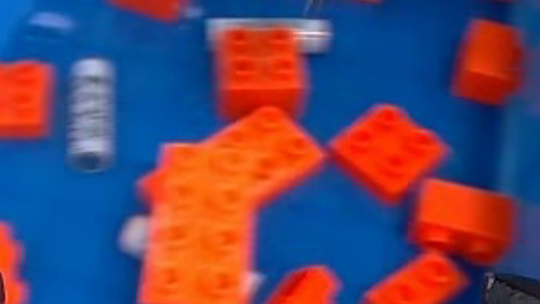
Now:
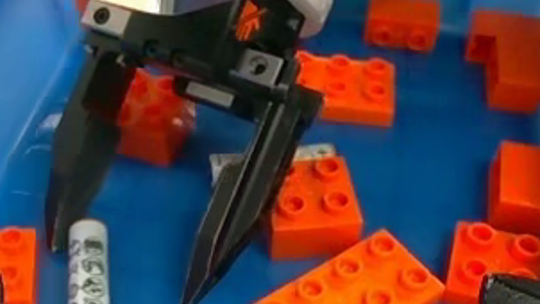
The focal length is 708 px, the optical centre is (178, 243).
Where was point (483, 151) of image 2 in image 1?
[457, 27]
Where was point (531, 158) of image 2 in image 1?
[498, 36]
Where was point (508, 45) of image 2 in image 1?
out of view
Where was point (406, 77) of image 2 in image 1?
out of view
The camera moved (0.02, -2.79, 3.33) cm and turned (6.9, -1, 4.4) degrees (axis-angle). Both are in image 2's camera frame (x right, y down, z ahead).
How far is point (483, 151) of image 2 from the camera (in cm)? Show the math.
Match in image 1: (457, 27)
Lens distortion: small
Corrected for the turn = (457, 27) rotated by (-6.9, 1, -4.4) degrees = (449, 96)
Shift in y = 96 − 151 = -55 px
Pixels from centre = 96 − 243 = -147 px
Depth = (focal length × move down − pixels from centre × move ahead) / shift = (708 × (-2.79) − (-147) × 3.33) / (-55) = (-1975.32 − (-489.51)) / (-55) = -1485.81 / (-55) = 27.0 cm
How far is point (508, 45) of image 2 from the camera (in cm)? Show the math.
Match in image 1: out of view, so can't triangulate
Estimated depth ≈ 28.9 cm
